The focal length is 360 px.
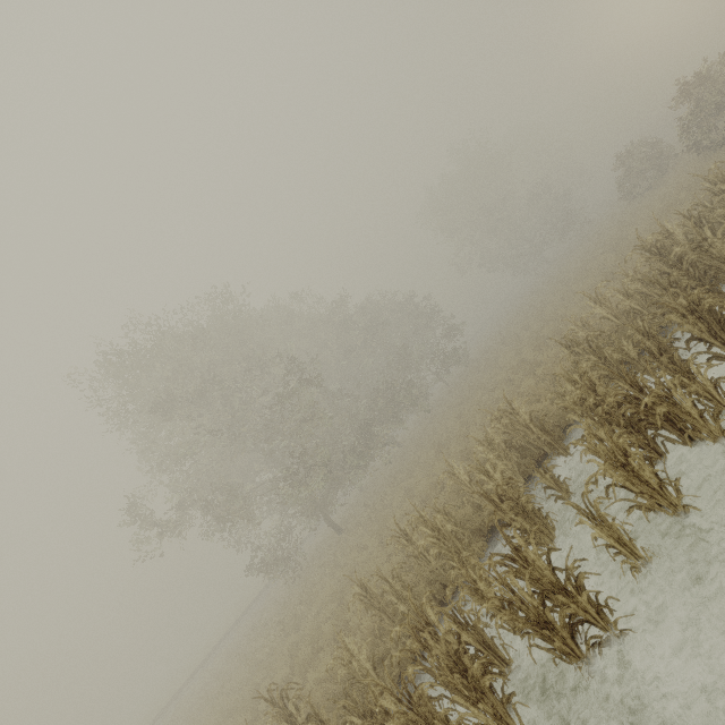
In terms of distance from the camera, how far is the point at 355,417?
86.0 feet

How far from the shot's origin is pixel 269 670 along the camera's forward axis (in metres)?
12.9

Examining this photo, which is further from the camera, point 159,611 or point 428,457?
point 159,611

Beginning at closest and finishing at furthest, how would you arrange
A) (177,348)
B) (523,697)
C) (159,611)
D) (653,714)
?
(653,714) < (523,697) < (177,348) < (159,611)

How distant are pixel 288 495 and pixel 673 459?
16932 millimetres

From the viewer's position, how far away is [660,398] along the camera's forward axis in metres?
5.62

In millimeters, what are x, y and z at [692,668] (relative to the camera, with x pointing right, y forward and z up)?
(3581, 3932, -3323)

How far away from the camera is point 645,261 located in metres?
9.53

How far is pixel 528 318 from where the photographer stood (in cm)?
2555

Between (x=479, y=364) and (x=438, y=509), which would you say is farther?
(x=479, y=364)

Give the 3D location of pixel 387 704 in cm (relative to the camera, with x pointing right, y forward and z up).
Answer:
(33, 473, -446)

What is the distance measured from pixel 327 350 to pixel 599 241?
21220mm

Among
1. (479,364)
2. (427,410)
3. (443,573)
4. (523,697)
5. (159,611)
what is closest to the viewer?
(523,697)

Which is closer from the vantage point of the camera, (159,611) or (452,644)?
(452,644)

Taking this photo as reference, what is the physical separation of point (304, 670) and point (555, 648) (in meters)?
9.18

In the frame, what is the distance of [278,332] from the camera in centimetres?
2592

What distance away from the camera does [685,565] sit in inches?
186

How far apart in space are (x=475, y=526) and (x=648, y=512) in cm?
429
